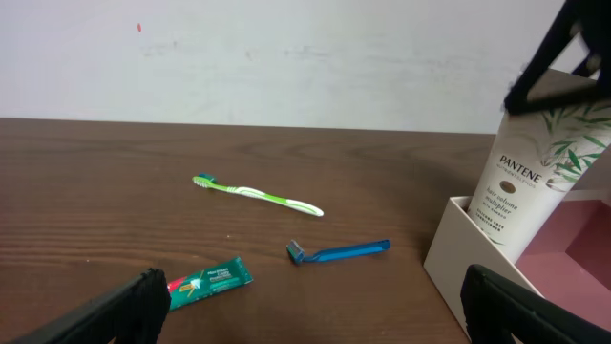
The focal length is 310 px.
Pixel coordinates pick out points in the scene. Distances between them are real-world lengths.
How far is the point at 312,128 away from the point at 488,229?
1.386ft

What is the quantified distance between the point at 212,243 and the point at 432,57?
51.1 cm

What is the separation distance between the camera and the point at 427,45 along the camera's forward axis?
56.8 cm

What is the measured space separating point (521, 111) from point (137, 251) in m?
0.36

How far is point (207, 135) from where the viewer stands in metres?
0.57

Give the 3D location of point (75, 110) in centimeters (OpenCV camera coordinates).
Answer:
(-42.8, -11.6, 56.5)

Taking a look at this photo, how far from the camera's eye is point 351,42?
551 mm

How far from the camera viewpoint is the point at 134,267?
30.3 centimetres

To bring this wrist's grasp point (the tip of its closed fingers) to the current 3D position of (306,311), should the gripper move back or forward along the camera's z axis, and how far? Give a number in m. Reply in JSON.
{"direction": "forward", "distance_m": 0.183}

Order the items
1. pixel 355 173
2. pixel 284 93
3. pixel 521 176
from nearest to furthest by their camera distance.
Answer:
1. pixel 521 176
2. pixel 355 173
3. pixel 284 93

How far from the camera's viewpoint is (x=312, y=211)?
38.7 centimetres

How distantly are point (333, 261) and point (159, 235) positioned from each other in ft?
0.64

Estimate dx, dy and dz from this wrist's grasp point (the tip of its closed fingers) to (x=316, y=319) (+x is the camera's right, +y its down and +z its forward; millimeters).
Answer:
(8, 95, 176)

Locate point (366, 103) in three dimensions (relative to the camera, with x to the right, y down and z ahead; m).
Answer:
(0.115, -0.138, 0.617)

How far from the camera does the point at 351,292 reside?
298 millimetres

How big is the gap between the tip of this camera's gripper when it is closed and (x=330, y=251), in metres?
0.24

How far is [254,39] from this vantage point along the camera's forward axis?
532mm

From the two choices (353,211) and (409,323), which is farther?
(353,211)

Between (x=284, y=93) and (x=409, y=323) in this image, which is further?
(x=284, y=93)

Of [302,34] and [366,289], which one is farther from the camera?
[302,34]

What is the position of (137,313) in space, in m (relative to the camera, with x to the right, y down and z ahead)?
(-0.044, 0.036, 0.079)

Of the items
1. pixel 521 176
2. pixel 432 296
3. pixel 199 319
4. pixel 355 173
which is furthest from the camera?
pixel 355 173

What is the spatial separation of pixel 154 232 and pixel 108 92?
353 mm

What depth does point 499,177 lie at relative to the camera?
244 mm

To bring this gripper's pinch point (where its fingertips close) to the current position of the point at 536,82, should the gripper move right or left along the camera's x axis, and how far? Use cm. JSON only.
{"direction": "right", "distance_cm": 14.9}

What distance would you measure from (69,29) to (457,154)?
703 millimetres

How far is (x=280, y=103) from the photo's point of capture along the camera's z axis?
598 mm
